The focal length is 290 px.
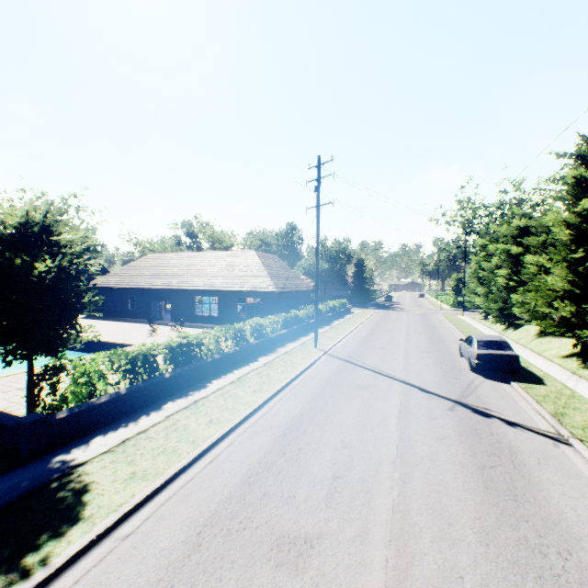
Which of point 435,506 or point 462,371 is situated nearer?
point 435,506

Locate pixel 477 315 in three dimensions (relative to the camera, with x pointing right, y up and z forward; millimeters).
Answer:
(25386, -2990, 40719)

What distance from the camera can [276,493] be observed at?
588 centimetres

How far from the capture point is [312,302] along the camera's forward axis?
58500 millimetres

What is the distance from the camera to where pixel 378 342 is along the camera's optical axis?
21422 millimetres

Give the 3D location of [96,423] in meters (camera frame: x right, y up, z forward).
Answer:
(-5.53, -3.62, 8.25)

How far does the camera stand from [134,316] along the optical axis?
1291 inches

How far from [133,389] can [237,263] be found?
22996 mm

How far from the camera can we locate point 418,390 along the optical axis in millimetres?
11695

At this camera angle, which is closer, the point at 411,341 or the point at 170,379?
the point at 170,379

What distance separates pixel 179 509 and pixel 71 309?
20.1 ft

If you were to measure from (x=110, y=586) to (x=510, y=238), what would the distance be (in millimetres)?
31397

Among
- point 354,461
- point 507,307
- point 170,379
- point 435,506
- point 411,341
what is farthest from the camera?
point 507,307

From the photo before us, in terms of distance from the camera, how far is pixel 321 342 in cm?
2061

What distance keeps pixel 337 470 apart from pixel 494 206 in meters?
54.2

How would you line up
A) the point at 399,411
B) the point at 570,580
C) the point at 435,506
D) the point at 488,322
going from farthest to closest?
the point at 488,322 > the point at 399,411 > the point at 435,506 > the point at 570,580

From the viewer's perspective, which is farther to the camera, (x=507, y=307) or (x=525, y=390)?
(x=507, y=307)

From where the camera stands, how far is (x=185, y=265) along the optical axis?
33719mm

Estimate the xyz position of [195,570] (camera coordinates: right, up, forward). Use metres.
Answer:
(-1.44, -4.04, 4.30)

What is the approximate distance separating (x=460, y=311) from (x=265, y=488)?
49.4 m

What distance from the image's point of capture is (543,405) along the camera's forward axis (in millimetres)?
10180

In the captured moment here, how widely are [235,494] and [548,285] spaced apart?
2015 cm

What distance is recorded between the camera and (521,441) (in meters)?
8.02
